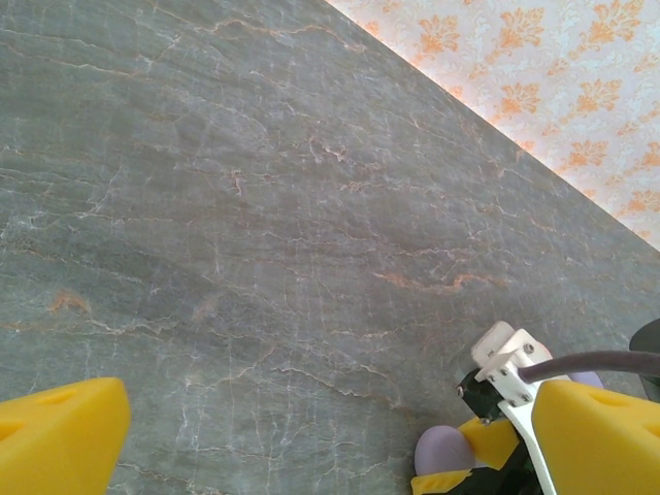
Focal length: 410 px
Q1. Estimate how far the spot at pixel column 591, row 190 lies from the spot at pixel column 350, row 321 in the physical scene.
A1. 53.3 cm

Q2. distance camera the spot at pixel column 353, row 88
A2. 43.3 cm

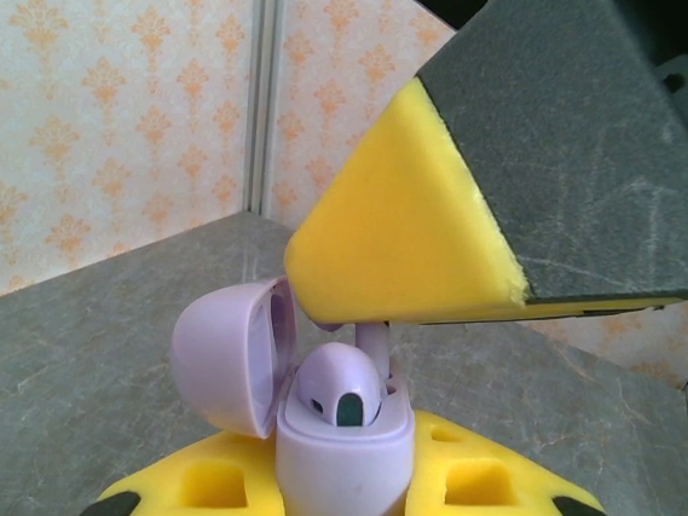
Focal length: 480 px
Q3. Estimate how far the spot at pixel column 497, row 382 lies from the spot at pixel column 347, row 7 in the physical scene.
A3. 55.7 cm

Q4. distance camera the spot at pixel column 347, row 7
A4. 69.7 cm

